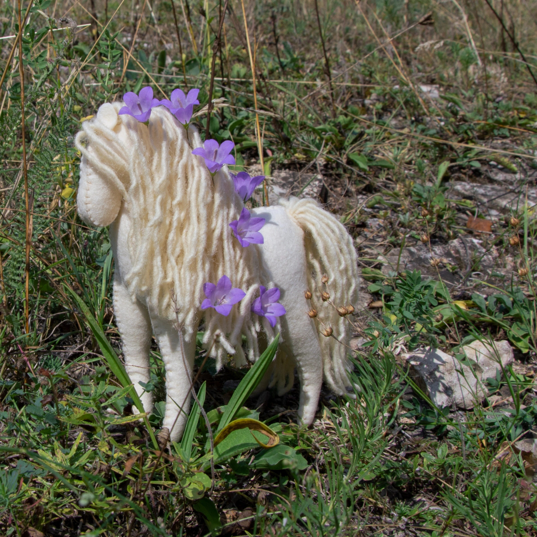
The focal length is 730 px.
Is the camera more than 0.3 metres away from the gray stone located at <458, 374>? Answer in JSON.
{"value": true}

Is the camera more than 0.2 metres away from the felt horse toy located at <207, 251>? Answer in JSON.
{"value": true}

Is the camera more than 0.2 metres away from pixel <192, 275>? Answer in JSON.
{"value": true}

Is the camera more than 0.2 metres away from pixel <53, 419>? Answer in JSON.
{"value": true}

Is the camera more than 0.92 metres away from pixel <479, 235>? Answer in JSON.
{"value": false}

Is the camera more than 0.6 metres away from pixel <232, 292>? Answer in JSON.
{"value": false}

